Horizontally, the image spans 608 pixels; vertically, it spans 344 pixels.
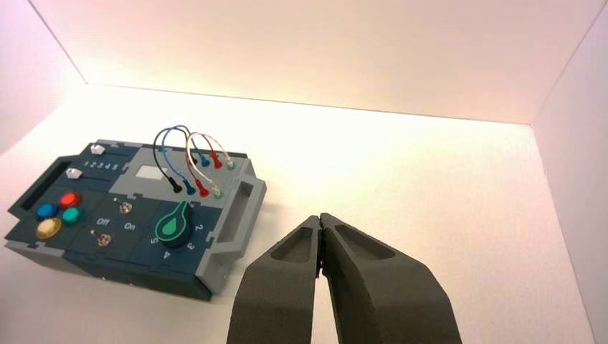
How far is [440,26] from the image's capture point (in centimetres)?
51.5

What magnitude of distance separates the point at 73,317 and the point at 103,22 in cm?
62.2

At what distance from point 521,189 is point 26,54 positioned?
3.555 feet

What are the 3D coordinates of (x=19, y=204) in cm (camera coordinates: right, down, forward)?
(-44.5, 4.9, 47.9)

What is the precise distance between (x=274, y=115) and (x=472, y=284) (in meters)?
0.500

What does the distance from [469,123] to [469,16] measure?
0.710 ft

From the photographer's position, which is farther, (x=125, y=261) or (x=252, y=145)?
(x=252, y=145)

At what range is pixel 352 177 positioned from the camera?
1.848ft

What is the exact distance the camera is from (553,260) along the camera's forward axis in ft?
1.422

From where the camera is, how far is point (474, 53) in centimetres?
53.3

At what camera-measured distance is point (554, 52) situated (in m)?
0.499

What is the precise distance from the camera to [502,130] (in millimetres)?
605

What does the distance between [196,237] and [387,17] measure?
477mm

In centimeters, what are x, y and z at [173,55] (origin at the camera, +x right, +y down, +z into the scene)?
(-29.3, -27.7, 70.9)

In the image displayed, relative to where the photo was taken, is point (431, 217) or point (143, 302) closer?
point (143, 302)

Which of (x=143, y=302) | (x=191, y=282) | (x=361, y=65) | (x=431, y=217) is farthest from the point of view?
(x=361, y=65)

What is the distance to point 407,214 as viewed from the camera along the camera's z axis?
0.503 metres

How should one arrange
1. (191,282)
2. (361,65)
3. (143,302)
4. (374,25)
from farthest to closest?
(361,65) → (374,25) → (143,302) → (191,282)

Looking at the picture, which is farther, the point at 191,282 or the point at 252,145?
the point at 252,145

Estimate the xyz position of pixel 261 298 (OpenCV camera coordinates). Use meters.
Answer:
(-0.009, 0.029, 0.071)

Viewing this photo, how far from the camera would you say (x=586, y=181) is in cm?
42.2

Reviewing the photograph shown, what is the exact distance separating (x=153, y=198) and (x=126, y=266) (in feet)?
0.348

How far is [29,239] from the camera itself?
43.5 cm
